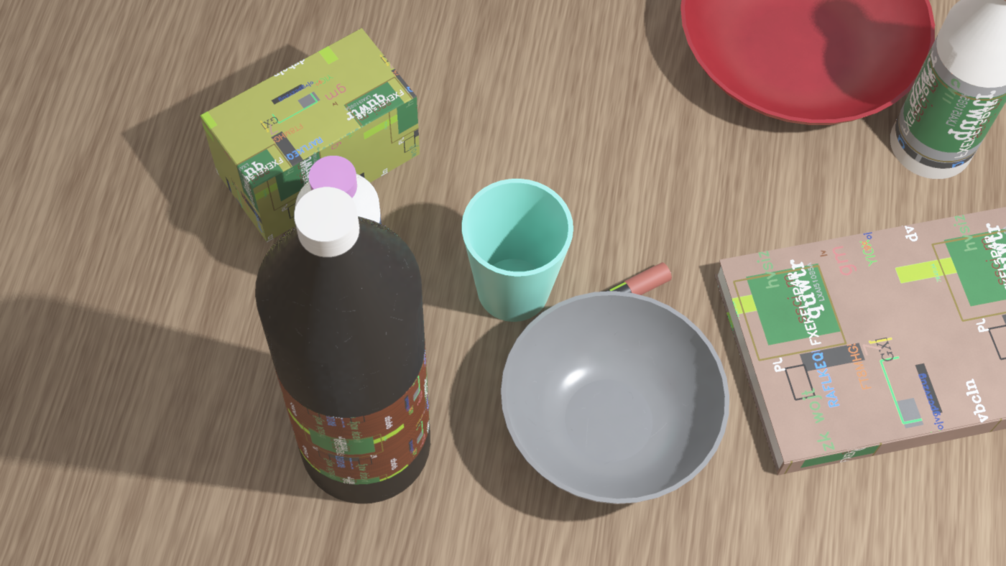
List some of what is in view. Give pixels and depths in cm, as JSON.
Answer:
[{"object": "battery", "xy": [644, 280], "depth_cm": 101.2}, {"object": "bowl", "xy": [811, 53], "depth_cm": 111.6}]

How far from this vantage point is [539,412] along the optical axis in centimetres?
96.8

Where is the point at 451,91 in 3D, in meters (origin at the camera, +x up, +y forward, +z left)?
(0.146, 1.097, 0.039)

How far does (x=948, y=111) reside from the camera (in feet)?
3.28

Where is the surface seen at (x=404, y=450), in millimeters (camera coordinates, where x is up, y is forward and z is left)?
(-104, 892, 61)

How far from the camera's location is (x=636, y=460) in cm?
96.2

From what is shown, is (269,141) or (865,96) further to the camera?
(865,96)

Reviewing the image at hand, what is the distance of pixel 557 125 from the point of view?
1086mm

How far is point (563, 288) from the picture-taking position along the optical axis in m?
1.02

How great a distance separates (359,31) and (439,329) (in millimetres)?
221

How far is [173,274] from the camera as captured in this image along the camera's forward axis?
3.350ft

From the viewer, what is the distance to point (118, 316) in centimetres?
100.5

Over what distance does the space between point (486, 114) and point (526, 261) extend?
0.13 m

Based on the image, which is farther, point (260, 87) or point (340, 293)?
point (260, 87)

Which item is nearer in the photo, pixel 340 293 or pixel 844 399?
pixel 340 293

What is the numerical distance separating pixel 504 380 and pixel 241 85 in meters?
0.33

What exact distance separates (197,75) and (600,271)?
0.34 meters

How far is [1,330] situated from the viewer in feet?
3.27
